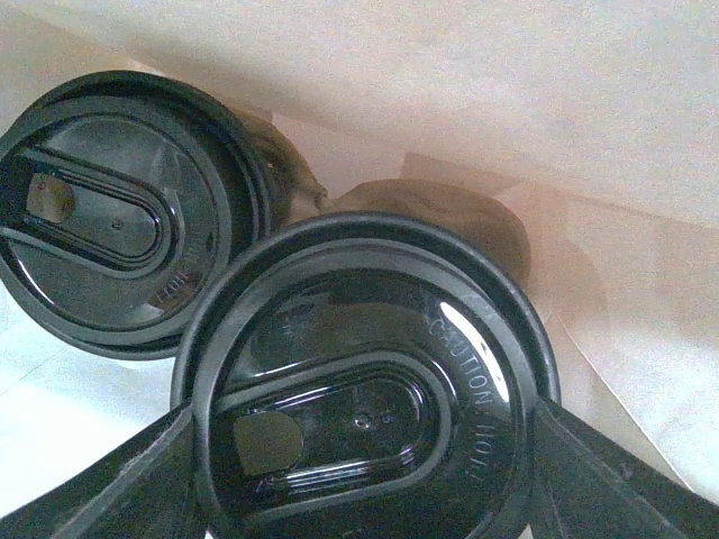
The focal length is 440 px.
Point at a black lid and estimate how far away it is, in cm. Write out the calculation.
Pixel: (363, 358)
Opposite edges: (174, 375), (556, 375)
Size in pixels = 556 - 174 = 382 px
Real size: about 8.1 cm
Distance from the camera = focal length * real size / size in pixels = 440 * 8.1 / 382 = 9.3 cm
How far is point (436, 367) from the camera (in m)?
0.09
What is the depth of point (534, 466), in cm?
8.4
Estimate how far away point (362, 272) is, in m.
0.09
